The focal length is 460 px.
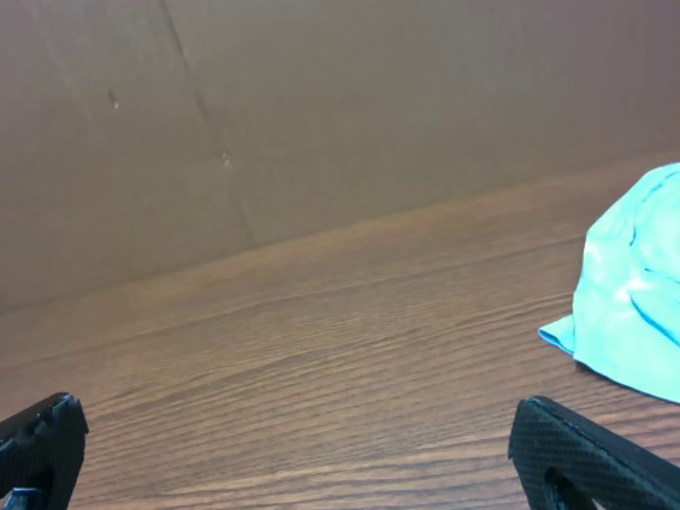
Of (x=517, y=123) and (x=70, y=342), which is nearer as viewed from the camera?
(x=70, y=342)

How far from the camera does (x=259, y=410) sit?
359 millimetres

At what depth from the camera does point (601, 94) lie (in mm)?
574

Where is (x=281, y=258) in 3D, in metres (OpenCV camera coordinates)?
(-0.076, 0.005, 0.586)

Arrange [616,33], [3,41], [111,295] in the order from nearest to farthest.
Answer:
[3,41] → [616,33] → [111,295]

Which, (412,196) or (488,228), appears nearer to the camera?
(488,228)

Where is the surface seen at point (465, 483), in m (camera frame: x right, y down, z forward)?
(0.071, 0.131, 0.271)

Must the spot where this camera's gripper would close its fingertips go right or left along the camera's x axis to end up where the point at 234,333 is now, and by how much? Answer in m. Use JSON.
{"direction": "left", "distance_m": 0.099}

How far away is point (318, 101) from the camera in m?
0.548

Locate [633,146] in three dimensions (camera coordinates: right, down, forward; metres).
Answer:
(0.366, -0.136, 0.608)

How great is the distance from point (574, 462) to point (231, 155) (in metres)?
0.544

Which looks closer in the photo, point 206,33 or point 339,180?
point 206,33

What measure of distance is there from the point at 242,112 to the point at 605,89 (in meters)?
0.432

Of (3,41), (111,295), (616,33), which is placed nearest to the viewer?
(3,41)

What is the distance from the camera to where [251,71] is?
1.727 feet

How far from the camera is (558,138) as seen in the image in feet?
1.951

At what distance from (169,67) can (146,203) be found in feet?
0.579

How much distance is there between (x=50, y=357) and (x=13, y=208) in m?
0.220

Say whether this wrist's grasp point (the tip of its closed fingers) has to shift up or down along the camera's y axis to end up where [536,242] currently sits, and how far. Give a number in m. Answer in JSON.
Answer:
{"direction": "up", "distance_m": 0.047}

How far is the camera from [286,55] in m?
0.522

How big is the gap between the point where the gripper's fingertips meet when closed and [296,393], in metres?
0.283

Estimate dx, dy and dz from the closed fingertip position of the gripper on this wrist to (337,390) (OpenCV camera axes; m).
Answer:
(0.007, 0.071, 0.265)

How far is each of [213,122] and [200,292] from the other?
210mm

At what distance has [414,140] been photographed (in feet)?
1.904

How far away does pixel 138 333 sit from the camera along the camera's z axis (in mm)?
507

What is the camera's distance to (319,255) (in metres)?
0.567

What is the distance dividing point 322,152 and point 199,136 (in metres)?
0.154
